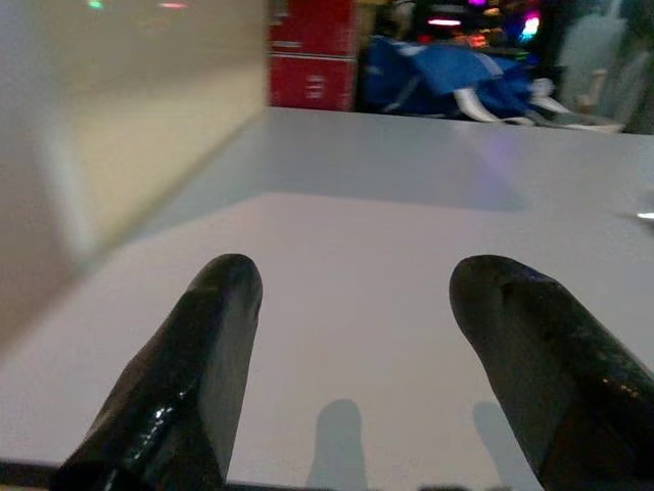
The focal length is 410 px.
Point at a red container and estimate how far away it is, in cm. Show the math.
Position in the image: (310, 82)
Opposite edges: (271, 80), (352, 84)
Apparent span = √((352 − 271)² + (84 − 80)²) = 81 px
Real span ≈ 16.0 cm
Distance = focal length × real span / apparent span = 410 × 16.0 / 81 = 81.0 cm
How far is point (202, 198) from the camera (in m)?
0.354
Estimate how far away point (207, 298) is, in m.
0.076
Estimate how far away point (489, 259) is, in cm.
9.1
